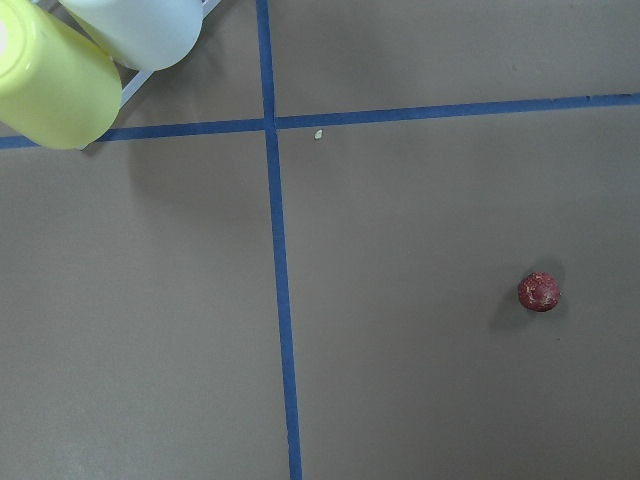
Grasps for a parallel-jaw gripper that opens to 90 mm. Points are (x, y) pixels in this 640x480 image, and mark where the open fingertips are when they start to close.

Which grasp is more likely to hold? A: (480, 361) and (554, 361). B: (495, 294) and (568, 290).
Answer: B

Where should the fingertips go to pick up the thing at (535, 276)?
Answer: [[526, 322], [538, 260]]

